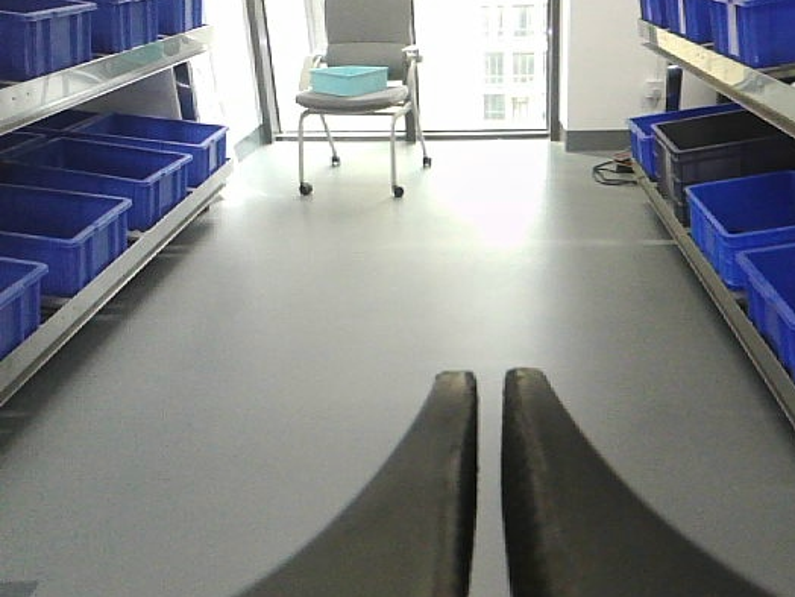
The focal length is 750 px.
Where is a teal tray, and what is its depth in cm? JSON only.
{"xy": [351, 79], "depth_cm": 338.6}
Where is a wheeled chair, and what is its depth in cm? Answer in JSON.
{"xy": [357, 26], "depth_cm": 371.2}
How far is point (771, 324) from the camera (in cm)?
156.7
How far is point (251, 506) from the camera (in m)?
1.519
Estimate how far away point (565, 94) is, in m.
4.054
